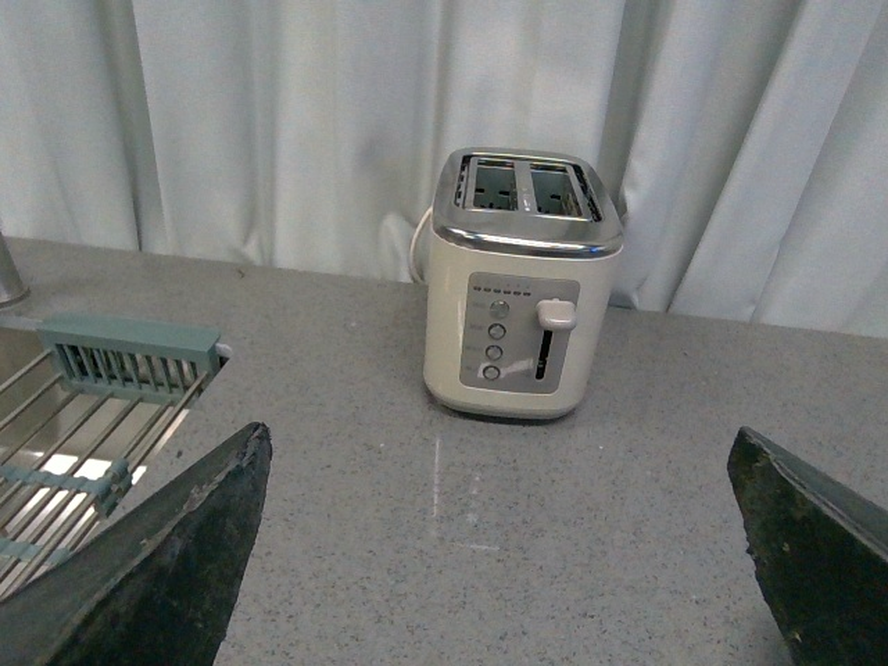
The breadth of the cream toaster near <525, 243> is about 14.4 centimeters.
